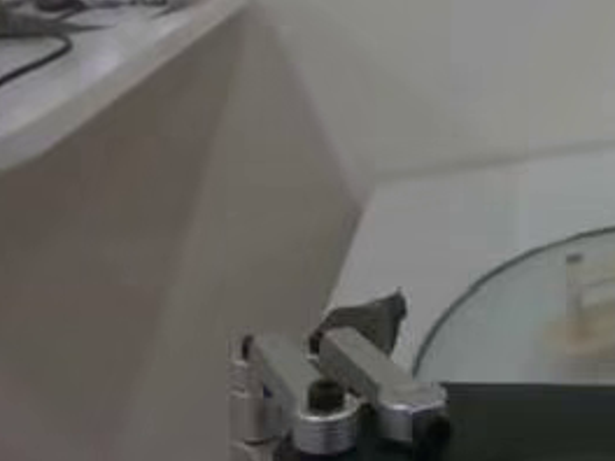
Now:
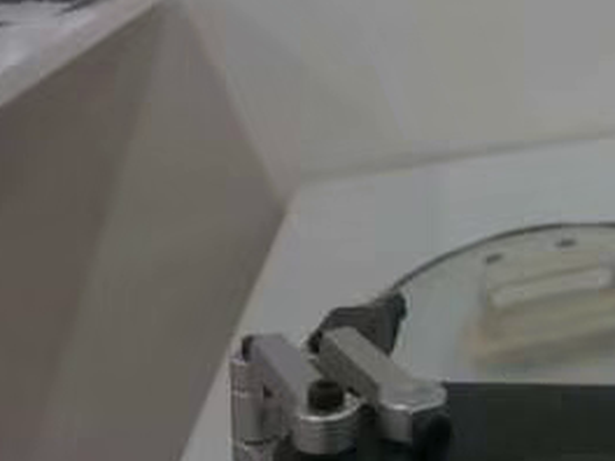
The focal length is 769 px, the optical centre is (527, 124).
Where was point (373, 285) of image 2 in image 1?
[452, 283]
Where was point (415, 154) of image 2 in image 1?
[490, 154]
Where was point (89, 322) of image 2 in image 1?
[175, 315]
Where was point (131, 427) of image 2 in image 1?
[213, 417]
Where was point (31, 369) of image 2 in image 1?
[121, 359]
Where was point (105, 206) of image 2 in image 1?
[192, 203]
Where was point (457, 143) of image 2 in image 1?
[532, 143]
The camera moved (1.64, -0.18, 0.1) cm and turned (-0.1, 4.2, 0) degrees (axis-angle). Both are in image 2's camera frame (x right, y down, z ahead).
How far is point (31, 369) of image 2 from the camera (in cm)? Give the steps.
In image 1: (121, 359)
Lens distortion: too large to triangulate
Depth ≈ 79.4 cm
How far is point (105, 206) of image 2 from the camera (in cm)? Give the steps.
In image 1: (192, 203)
Lens distortion: small
With the camera's turn undone = (192, 203) rotated by (0.1, -4.2, 0) degrees = (123, 204)
Parallax in x = 123 − 105 = 18 px
Pixels from centre = 123 − 527 = -404 px
Depth = (focal length × move right − pixels from centre × move ahead) ÷ parallax = (769 × 1.64 − (-404) × 0.1) ÷ 18 = (1261.16 − (-40.4)) ÷ 18 = 1301.56 ÷ 18 = 72.3 cm
